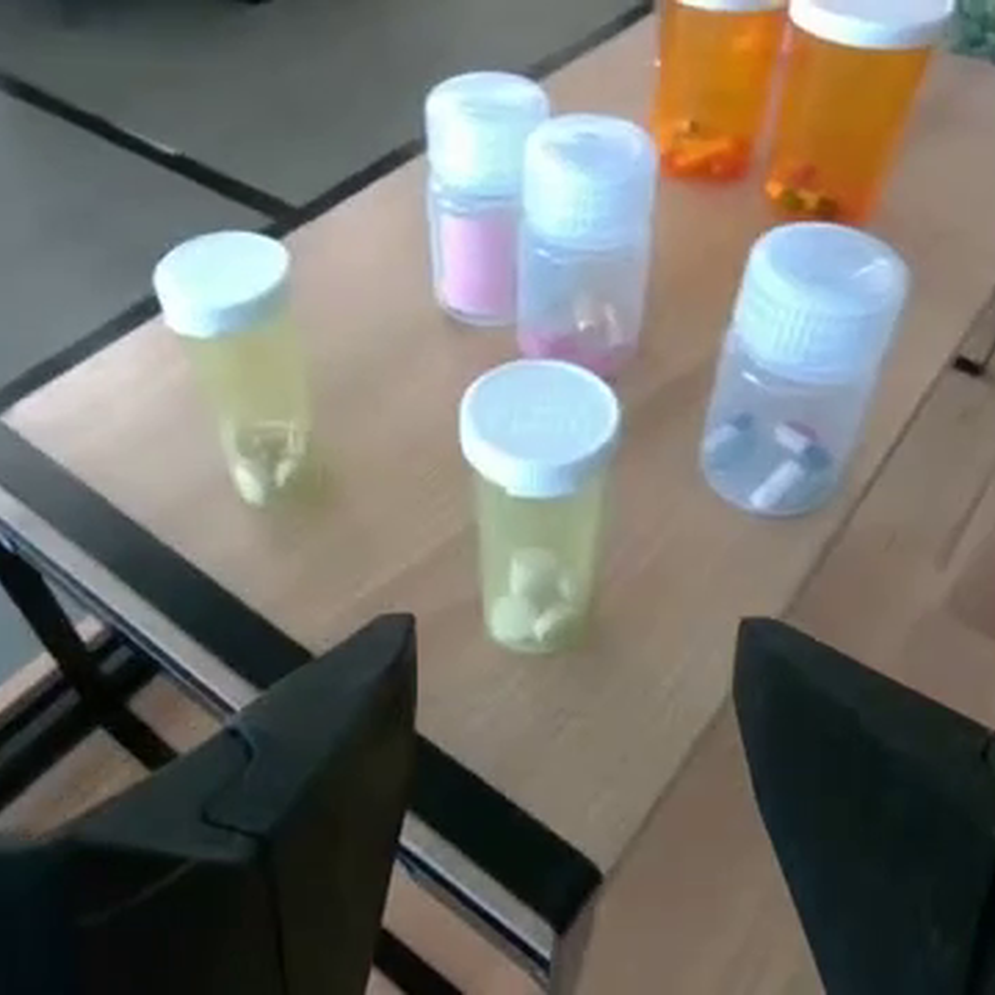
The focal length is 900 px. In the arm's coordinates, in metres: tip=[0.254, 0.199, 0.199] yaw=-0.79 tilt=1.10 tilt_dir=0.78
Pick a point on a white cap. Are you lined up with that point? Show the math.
White cap: pixel (540, 415)
Where the gripper would land if lowered straight down: below the picture
Error right in the picture ~ -0.005 m
Error up in the picture ~ 0.053 m
Picture right, in the arm's axes = (cos(yaw), sin(yaw)) = (cos(-0.79), sin(-0.79)) = (0.704, -0.710)
Picture up, in the arm's axes = (-sin(yaw), cos(yaw)) = (0.710, 0.704)
Move = error right * picture right + error up * picture up = -0.005 * (0.704, -0.710) + 0.053 * (0.710, 0.704) = (0.034, 0.041) m
New position = tip + move = (0.254, 0.199) + (0.034, 0.041) = (0.288, 0.240) m
Distance to move = sqrt(0.034**2 + 0.041**2) = 0.053 m
Lined up (within 0.02 m)? 0.053 >= 0.02, so no
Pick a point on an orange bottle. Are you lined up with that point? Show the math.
Orange bottle: pixel (731, 78)
Where the gripper would land if lowered straight down: below the picture
Error right in the picture ~ 0.061 m
Error up in the picture ~ 0.238 m
Picture right, in the arm's axes = (cos(yaw), sin(yaw)) = (cos(-0.79), sin(-0.79)) = (0.704, -0.710)
Picture up, in the arm's axes = (-sin(yaw), cos(yaw)) = (0.710, 0.704)
Move = error right * picture right + error up * picture up = 0.061 * (0.704, -0.710) + 0.238 * (0.710, 0.704) = (0.212, 0.124) m
New position = tip + move = (0.254, 0.199) + (0.212, 0.124) = (0.466, 0.323) m
Distance to move = sqrt(0.212**2 + 0.124**2) = 0.246 m
Lined up (within 0.02 m)? 0.246 >= 0.02, so no
